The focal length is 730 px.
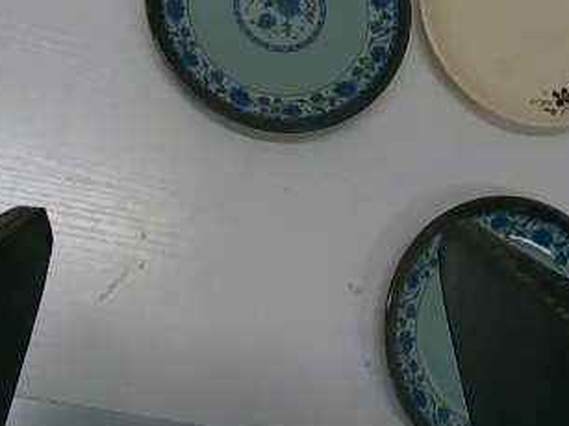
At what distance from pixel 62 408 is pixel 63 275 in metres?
0.065

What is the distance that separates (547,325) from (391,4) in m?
0.345

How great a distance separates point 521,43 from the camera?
17.28 inches

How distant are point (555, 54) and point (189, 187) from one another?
23.9cm

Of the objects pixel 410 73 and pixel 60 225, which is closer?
pixel 60 225

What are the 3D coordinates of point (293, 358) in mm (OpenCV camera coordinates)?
(5, 76, 391)

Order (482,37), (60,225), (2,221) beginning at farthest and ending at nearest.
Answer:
(482,37), (60,225), (2,221)

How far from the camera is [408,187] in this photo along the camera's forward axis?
1.357 feet

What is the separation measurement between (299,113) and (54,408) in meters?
0.195

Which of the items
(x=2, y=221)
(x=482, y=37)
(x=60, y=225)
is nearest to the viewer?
(x=2, y=221)

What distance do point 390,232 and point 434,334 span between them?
2.37 inches

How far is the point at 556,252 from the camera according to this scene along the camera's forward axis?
42.6cm

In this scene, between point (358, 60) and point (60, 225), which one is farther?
point (358, 60)

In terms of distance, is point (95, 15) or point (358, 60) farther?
point (358, 60)

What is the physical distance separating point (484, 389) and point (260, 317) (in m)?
0.272

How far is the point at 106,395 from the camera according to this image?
368 millimetres

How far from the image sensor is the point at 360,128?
0.410 metres

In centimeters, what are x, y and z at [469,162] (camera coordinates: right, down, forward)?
(10.7, -3.0, 42.3)

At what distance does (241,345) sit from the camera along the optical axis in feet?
1.263

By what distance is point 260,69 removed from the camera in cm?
39.7

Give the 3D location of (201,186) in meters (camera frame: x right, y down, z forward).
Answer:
(-0.044, -0.015, 0.387)

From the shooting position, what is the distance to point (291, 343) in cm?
39.1

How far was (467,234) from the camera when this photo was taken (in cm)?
13.2
